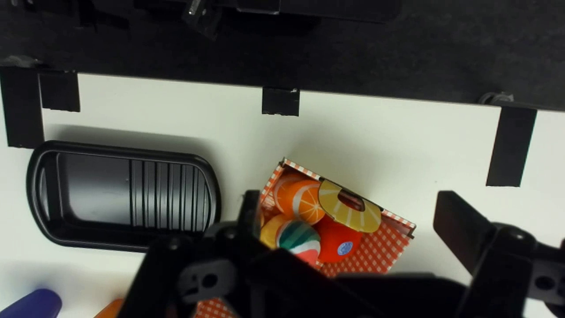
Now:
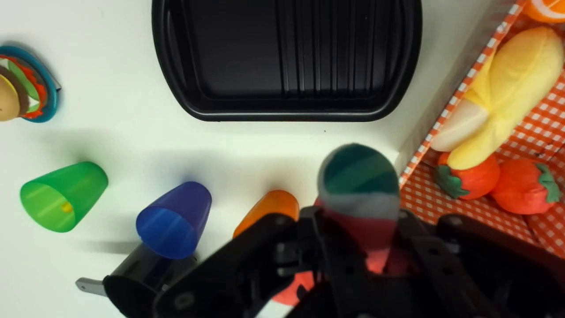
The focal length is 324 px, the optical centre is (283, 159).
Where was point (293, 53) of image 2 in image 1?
[140, 202]
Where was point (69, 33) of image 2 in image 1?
out of view
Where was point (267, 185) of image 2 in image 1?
[114, 294]
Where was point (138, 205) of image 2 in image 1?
out of view
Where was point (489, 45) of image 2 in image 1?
hidden
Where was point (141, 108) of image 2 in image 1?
[4, 226]
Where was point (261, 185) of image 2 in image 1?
[108, 295]
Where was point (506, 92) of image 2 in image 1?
hidden
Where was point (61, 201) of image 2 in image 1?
out of view
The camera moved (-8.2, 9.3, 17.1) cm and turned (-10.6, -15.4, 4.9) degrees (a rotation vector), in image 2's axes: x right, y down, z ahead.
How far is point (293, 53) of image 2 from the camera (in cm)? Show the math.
Match in image 1: (140, 202)
Lens distortion: small
Without the rotation = (140, 202) rotated by (10.6, 15.4, -4.9) degrees = (237, 148)
Disparity in y = 148 - 53 = 95 px
Pixels from centre = 148 - 159 = -11 px
Depth = (focal length * move down - pixels from centre * move ahead) / disparity = (324 * 9.3 - (-11) * 17.1) / 95 = (3013.2 - (-188.1)) / 95 = 3201.3 / 95 = 33.7 cm
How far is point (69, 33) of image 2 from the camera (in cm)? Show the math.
Match in image 1: out of view, so can't triangulate
Depth ~ 37.9 cm
